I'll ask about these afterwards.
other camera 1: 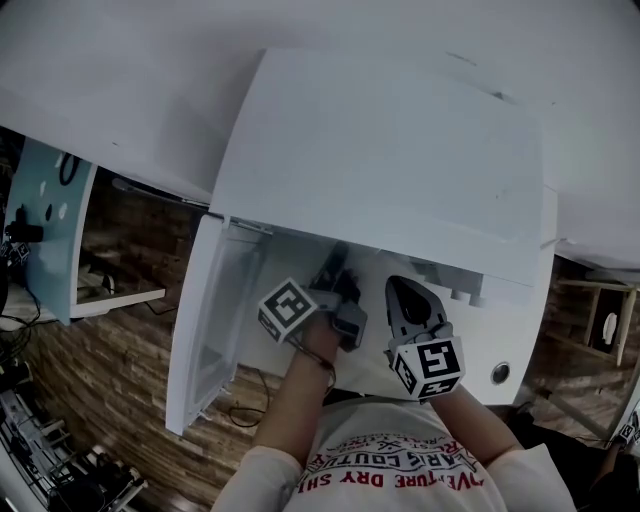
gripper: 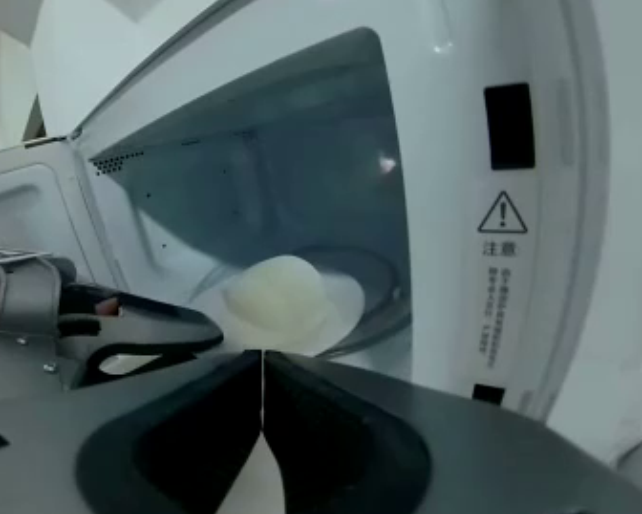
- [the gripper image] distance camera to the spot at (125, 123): 0.147 m
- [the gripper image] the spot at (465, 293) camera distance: 0.092 m
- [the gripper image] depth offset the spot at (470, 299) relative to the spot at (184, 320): -0.094 m
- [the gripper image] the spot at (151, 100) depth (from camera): 0.124 m
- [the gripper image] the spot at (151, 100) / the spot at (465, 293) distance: 0.170 m
